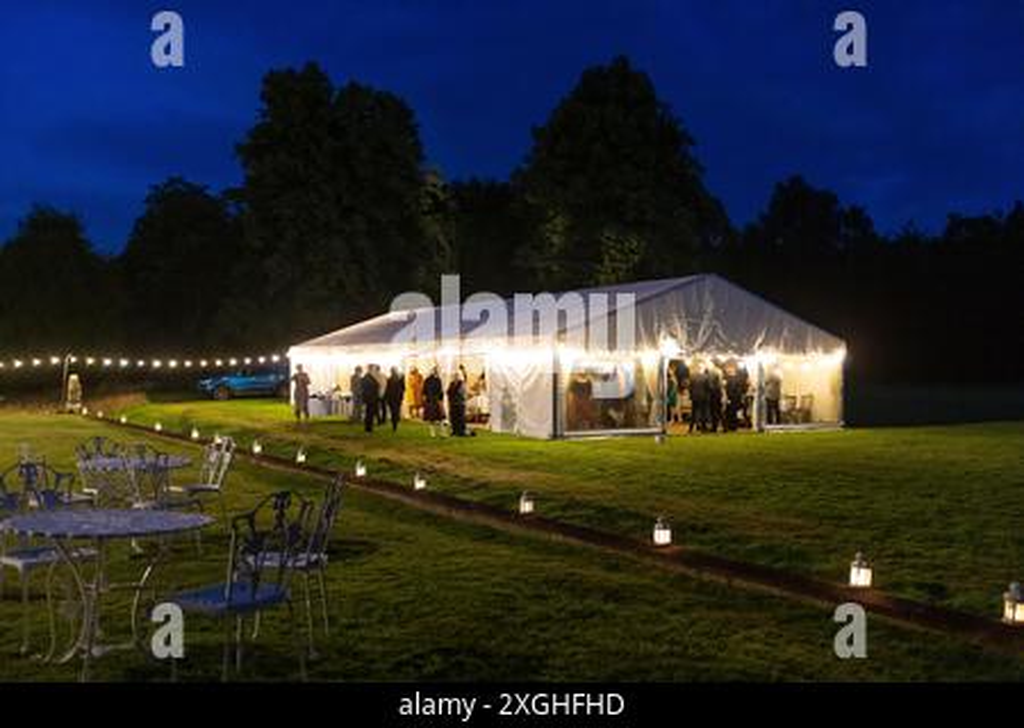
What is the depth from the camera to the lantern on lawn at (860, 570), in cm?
717.2
